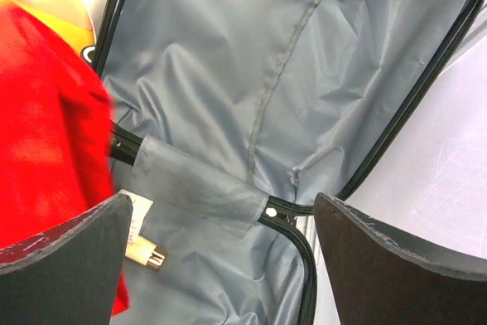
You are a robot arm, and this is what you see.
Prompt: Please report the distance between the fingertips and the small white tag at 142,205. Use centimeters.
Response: 37.6 cm

